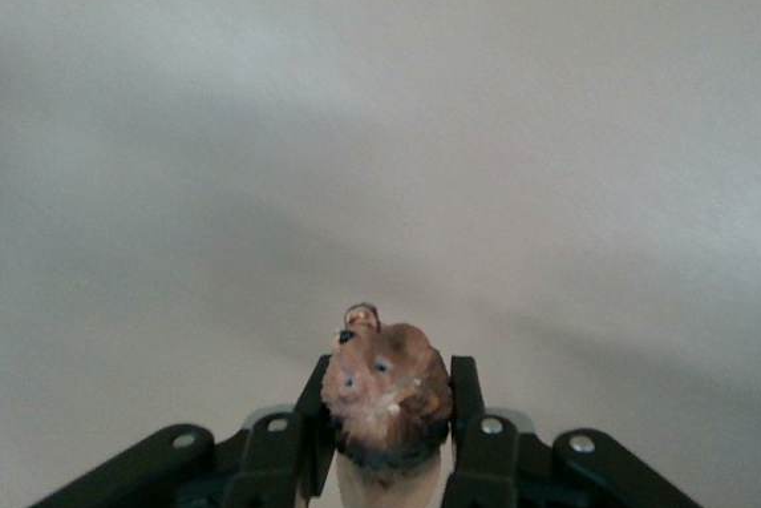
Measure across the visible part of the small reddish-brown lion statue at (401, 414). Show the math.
Physical size ≈ 2.9 cm
Edge pixels: (330, 414), (450, 414)
Size in the image = 450 - 330 = 120 px
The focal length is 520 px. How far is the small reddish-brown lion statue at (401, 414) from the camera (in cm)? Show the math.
Distance = focal length * physical size / size in the image = 520 * 2.9 / 120 = 12.6 cm
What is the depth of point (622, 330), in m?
0.286
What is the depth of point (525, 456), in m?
0.114
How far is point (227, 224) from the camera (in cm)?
31.3
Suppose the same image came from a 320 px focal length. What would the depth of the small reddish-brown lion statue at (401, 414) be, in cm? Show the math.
Distance = focal length * physical size / size in the image = 320 * 2.9 / 120 = 7.7 cm
